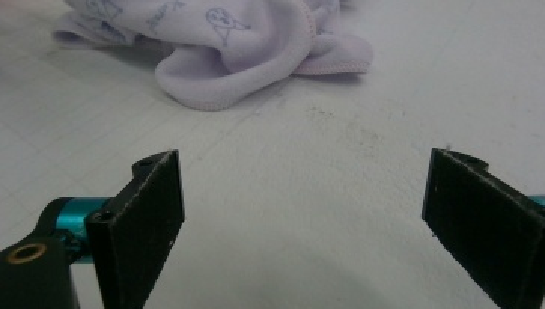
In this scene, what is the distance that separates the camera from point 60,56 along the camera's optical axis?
0.256m

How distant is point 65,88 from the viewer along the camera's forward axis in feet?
0.733

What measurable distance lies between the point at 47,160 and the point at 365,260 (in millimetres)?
169

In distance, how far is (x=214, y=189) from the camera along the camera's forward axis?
0.159 m

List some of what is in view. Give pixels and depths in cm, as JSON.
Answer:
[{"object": "cloth", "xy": [228, 27], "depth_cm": 20.3}]

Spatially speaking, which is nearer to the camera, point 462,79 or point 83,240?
point 83,240

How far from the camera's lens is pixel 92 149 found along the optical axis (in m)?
0.179

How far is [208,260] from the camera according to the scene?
0.435ft

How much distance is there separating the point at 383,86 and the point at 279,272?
0.147 m

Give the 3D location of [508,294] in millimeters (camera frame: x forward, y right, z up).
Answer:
(70, 50, -30)

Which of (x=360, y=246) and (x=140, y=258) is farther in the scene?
(x=360, y=246)

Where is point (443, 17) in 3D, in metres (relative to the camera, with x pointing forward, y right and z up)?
(0.295, 0.153, 0.123)

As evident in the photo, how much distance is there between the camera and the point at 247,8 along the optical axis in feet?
0.679

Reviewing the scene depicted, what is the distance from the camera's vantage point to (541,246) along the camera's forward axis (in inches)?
2.46

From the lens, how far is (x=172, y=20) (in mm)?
203

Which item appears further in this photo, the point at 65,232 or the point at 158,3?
the point at 158,3

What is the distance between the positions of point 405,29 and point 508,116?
122 millimetres
